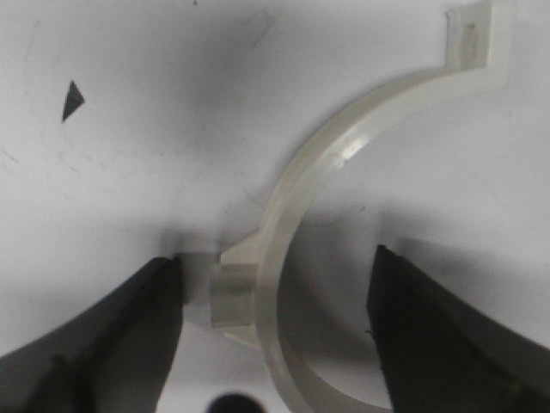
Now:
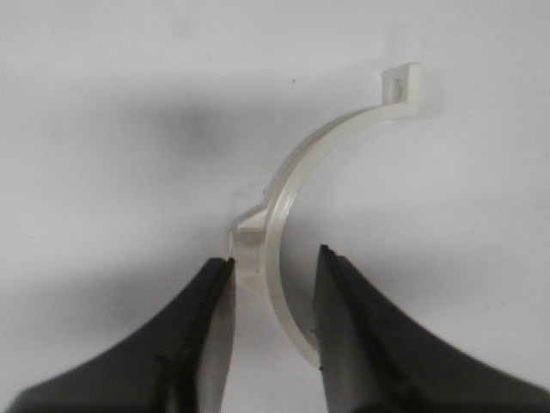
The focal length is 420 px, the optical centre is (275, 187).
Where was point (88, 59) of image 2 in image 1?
out of view
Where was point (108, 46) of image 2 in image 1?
out of view
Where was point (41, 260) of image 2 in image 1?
out of view
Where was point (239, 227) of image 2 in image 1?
moved
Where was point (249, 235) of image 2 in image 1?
moved
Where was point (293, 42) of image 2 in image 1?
out of view
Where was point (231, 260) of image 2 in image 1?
on the gripper
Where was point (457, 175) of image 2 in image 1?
out of view
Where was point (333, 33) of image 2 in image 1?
out of view
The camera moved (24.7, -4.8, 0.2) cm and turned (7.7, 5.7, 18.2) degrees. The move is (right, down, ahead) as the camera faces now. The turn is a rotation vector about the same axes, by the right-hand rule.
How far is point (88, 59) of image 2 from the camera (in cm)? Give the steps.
In image 1: out of view, so can't triangulate
Depth by eye: about 15.8 cm
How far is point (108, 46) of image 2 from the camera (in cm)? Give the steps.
In image 1: out of view, so can't triangulate
Depth by eye: about 16.0 cm
